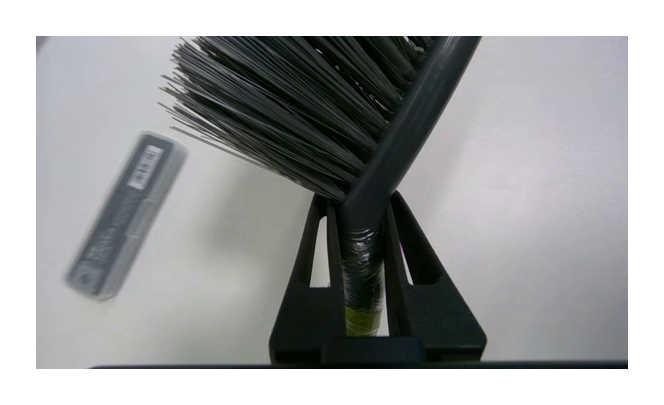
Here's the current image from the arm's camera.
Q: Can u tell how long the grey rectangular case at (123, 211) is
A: 0.129 metres
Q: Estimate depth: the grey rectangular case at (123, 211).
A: 0.226 metres
